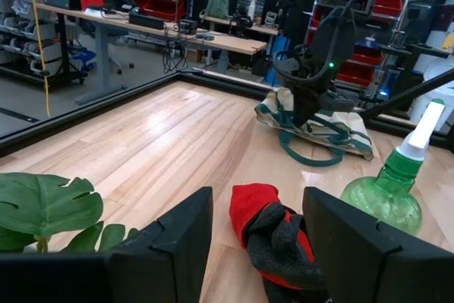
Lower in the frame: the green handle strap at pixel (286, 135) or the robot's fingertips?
In the frame, the robot's fingertips appear lower than the green handle strap at pixel (286, 135).
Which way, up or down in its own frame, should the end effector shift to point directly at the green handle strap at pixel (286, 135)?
It's down in the gripper's frame.
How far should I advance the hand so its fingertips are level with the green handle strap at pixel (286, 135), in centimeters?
41.6 centimeters more.
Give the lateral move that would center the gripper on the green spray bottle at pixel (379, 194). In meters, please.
From here, 0.144 meters right.
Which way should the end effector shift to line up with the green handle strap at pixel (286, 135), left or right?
Confirmed: right.
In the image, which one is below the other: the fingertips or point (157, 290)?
Point (157, 290) appears below the fingertips in the image.
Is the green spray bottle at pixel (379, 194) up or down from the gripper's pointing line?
Go down.
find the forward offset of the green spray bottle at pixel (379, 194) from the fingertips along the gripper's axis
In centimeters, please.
16.2 centimeters or so.
